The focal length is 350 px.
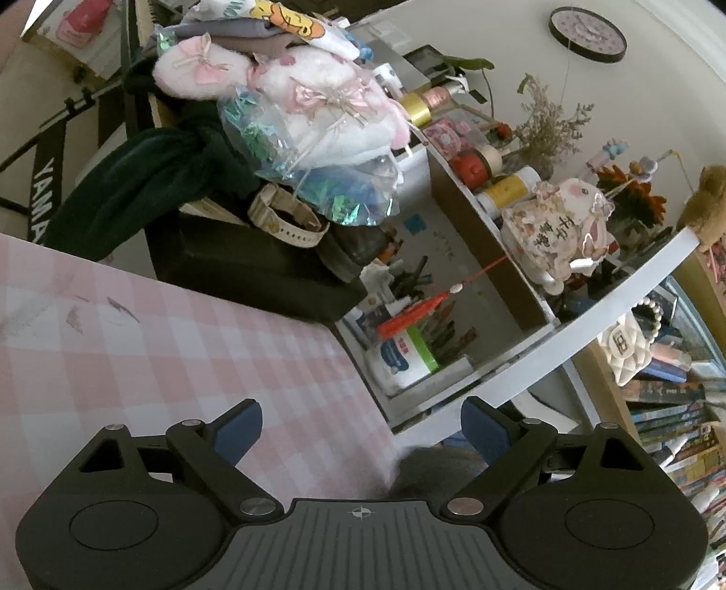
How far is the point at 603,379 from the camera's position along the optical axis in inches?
17.22

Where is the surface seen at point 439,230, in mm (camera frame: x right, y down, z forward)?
(180, -154, 820)

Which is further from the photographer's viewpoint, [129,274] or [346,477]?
[346,477]

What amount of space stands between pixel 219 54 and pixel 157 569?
371 mm

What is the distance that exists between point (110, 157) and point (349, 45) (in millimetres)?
282

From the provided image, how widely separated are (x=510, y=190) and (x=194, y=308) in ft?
1.732

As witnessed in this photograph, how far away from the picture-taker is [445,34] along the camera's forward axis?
0.931 m

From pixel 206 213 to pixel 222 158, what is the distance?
5.5cm

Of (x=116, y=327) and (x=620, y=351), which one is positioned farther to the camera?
(x=620, y=351)

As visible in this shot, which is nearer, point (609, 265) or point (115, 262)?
point (115, 262)

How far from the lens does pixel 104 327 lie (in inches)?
5.17

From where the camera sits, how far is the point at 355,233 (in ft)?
1.382

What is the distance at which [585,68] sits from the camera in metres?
0.765

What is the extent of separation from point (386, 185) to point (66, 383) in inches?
14.56

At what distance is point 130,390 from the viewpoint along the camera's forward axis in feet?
0.421

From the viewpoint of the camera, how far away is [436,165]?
630 mm

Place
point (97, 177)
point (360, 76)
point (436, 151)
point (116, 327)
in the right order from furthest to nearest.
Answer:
point (436, 151) → point (360, 76) → point (97, 177) → point (116, 327)

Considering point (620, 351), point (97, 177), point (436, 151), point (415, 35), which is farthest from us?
point (415, 35)

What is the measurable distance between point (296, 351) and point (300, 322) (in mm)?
68

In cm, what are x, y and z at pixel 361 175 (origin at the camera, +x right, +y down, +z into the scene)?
(-0.2, -13.5, 38.3)

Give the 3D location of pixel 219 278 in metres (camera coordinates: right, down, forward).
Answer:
(-0.119, -0.014, 0.278)

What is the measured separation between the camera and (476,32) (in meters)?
0.904

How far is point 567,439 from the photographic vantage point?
0.262 ft
